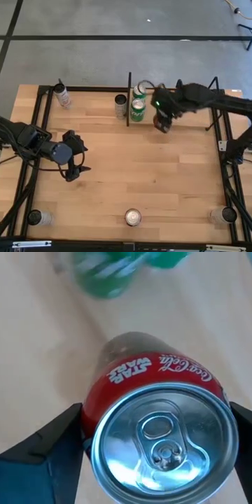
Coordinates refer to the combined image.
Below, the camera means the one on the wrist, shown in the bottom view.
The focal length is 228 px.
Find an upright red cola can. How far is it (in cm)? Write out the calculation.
Location: (156, 426)
Endpoints: (81, 417), (234, 417)
Span in the image = 234 - 81 = 153 px
Real span ≈ 5.8 cm
Depth = focal length · real span / span in the image = 228 · 5.8 / 153 = 8.6 cm
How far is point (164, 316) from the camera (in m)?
0.257
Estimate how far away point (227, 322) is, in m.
0.270
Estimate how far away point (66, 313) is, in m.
0.281
